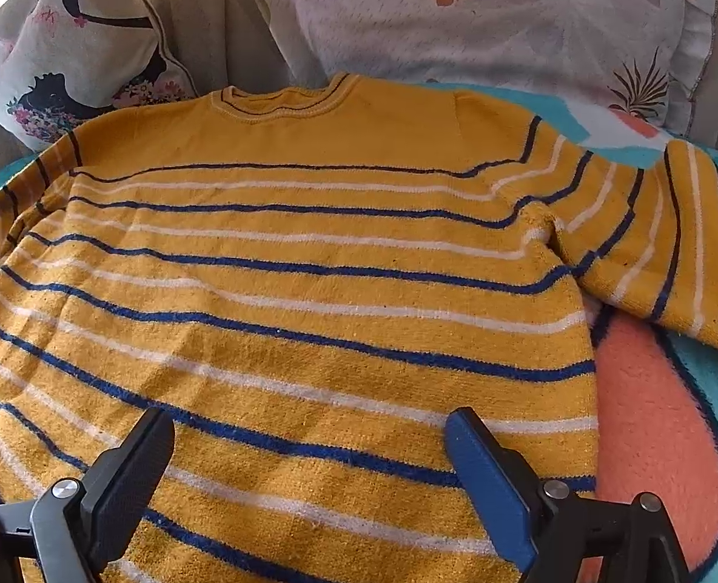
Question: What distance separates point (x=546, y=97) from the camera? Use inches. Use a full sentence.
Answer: The depth at point (x=546, y=97) is 11.1 inches.

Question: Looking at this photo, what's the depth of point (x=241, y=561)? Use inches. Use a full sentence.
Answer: Relative to the camera, point (x=241, y=561) sits at a depth of 3.2 inches.

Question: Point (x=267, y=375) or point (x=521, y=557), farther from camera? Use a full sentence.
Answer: Between point (x=267, y=375) and point (x=521, y=557), the object deeper in the scene is point (x=267, y=375).

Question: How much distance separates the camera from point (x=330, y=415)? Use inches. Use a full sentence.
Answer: In this image, the depth of point (x=330, y=415) is roughly 4.7 inches.

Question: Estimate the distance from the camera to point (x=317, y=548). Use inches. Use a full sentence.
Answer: The distance between the lens and point (x=317, y=548) is 3.4 inches.

